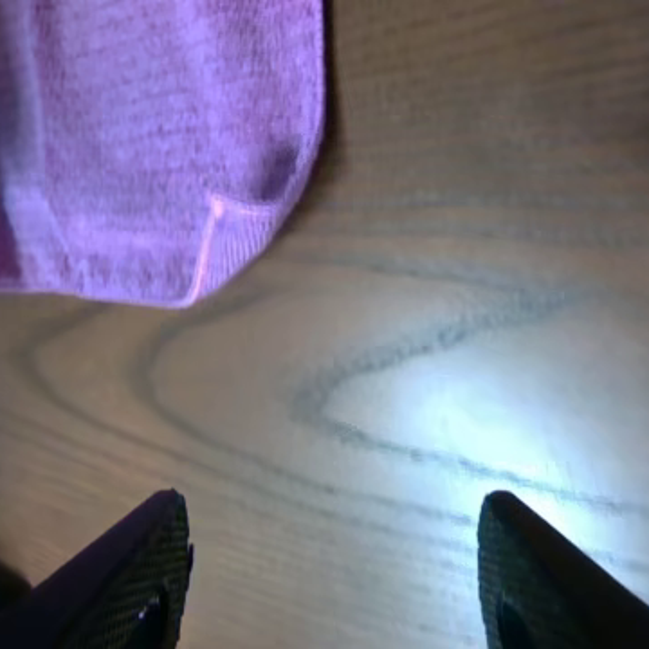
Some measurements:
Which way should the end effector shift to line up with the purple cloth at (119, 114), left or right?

Left

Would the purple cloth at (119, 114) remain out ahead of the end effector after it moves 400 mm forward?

Nope

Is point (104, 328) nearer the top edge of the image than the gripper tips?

Yep

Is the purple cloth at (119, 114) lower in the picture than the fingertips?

Nope

